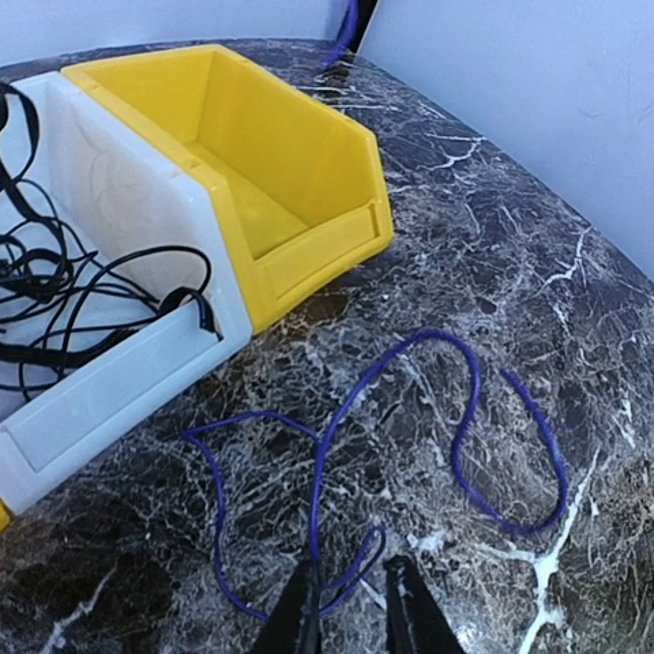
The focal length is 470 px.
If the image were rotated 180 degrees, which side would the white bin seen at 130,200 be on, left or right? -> Right.
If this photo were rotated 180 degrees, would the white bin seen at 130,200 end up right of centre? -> Yes.
